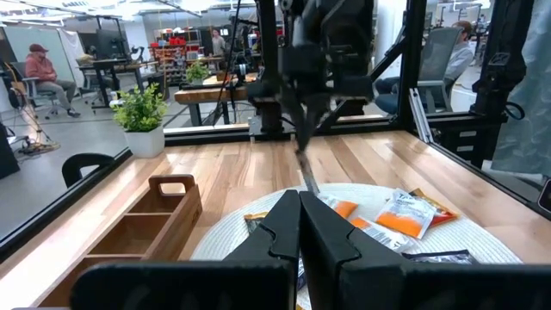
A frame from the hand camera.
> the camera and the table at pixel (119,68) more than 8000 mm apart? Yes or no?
no
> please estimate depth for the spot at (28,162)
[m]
about 3.082 m
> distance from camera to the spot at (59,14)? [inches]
about 150.6 in
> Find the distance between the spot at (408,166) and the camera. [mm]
about 558 mm
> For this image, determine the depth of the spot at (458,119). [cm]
about 68.5 cm
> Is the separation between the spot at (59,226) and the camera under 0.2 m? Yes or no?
no
